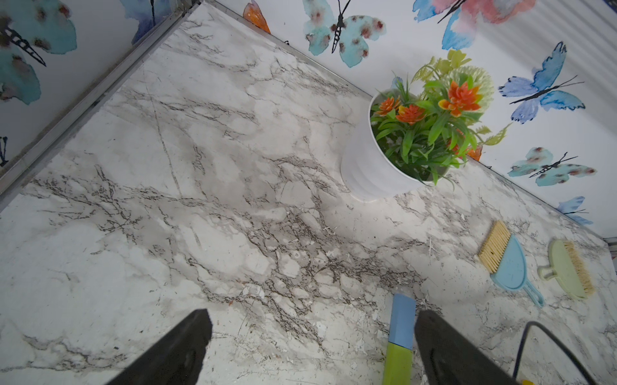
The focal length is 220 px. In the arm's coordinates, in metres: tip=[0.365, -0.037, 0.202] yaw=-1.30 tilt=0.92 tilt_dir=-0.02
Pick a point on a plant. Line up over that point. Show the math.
Plant: at (416, 129)
Where the gripper would land: (256, 302)
Offset right in the image ≈ 0.132 m
Offset up in the image ≈ 0.159 m
Image right, in the arm's axes = (cos(yaw), sin(yaw)) = (cos(-1.30), sin(-1.30)) = (0.267, -0.964)
Image up, in the arm's axes = (-sin(yaw), cos(yaw)) = (0.964, 0.267)
Move = offset right * image right + offset up * image up = 0.132 * (0.267, -0.964) + 0.159 * (0.964, 0.267) = (0.189, -0.085) m
New position = tip + move = (0.365, -0.037) + (0.189, -0.085) = (0.554, -0.122) m
Length of the move = sqrt(0.189^2 + (-0.085)^2) = 0.207 m
Lined up already (within 0.02 m)? 0.207 >= 0.02, so no
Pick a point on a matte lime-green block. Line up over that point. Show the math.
Matte lime-green block: at (399, 356)
Where the gripper would land: (256, 302)
Offset right in the image ≈ 0.187 m
Offset up in the image ≈ -0.062 m
Image right, in the arm's axes = (cos(yaw), sin(yaw)) = (cos(-1.30), sin(-1.30)) = (0.267, -0.964)
Image up, in the arm's axes = (-sin(yaw), cos(yaw)) = (0.964, 0.267)
Move = offset right * image right + offset up * image up = 0.187 * (0.267, -0.964) + (-0.062) * (0.964, 0.267) = (-0.010, -0.197) m
New position = tip + move = (0.365, -0.037) + (-0.010, -0.197) = (0.355, -0.234) m
Length of the move = sqrt((-0.010)^2 + (-0.197)^2) = 0.197 m
Lined up already (within 0.02 m)? 0.197 >= 0.02, so no
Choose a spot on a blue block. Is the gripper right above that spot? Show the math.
Blue block: at (403, 305)
Where the gripper would land: (256, 302)
Offset right in the image ≈ 0.204 m
Offset up in the image ≈ -0.006 m
Image right, in the arm's axes = (cos(yaw), sin(yaw)) = (cos(-1.30), sin(-1.30)) = (0.267, -0.964)
Image up, in the arm's axes = (-sin(yaw), cos(yaw)) = (0.964, 0.267)
Move = offset right * image right + offset up * image up = 0.204 * (0.267, -0.964) + (-0.006) * (0.964, 0.267) = (0.049, -0.198) m
New position = tip + move = (0.365, -0.037) + (0.049, -0.198) = (0.414, -0.235) m
Length of the move = sqrt(0.049^2 + (-0.198)^2) = 0.204 m
Lined up (within 0.02 m)? 0.204 >= 0.02, so no
